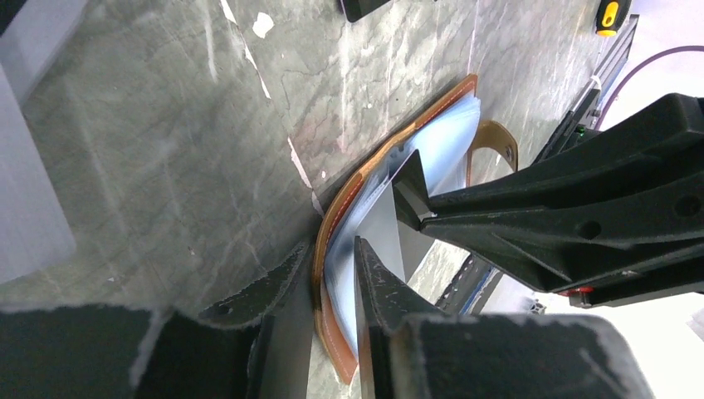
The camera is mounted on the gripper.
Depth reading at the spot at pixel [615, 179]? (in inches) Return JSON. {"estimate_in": 6.2}
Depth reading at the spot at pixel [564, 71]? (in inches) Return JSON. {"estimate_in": 14.1}
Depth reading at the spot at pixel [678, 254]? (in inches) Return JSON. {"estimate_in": 5.5}
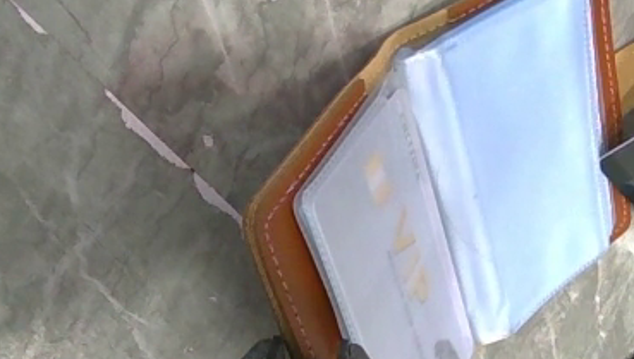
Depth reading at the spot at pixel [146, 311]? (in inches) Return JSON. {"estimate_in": 6.9}
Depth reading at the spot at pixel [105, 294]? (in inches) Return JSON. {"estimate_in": 6.7}
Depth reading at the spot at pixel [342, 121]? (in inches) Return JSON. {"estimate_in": 7.0}
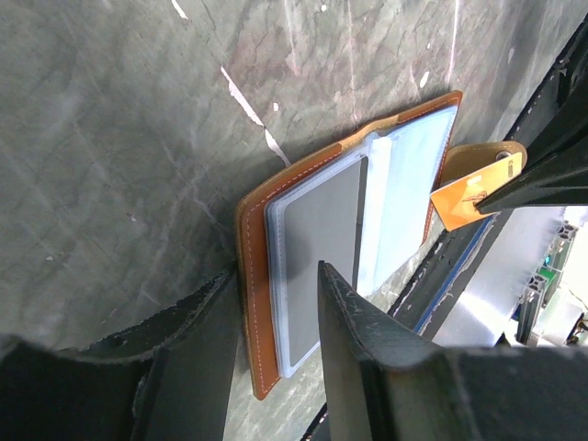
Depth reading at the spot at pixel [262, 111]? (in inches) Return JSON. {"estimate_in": 5.2}
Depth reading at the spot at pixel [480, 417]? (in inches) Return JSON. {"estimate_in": 1.2}
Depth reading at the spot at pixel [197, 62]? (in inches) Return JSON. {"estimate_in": 4.3}
